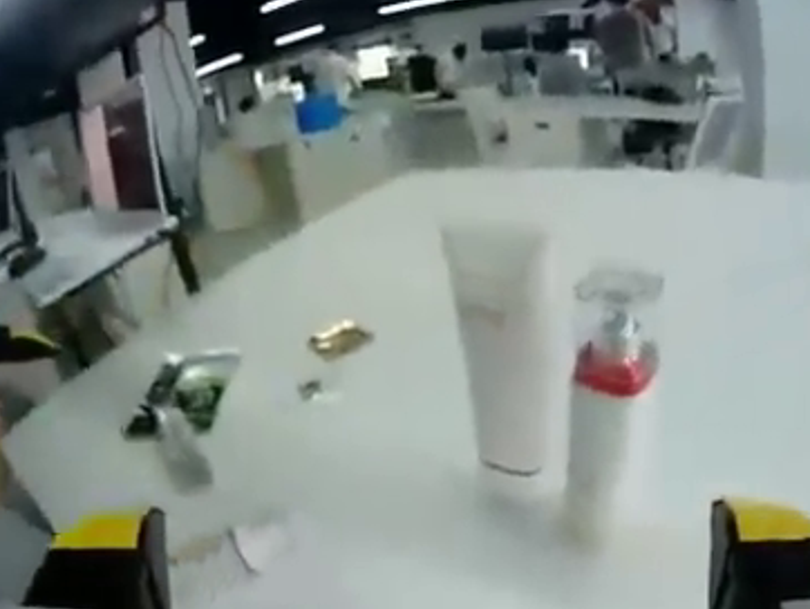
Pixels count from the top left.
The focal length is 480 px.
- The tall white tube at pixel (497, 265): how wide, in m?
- about 0.049 meters
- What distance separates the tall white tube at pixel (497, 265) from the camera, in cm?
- about 23.4 centimeters
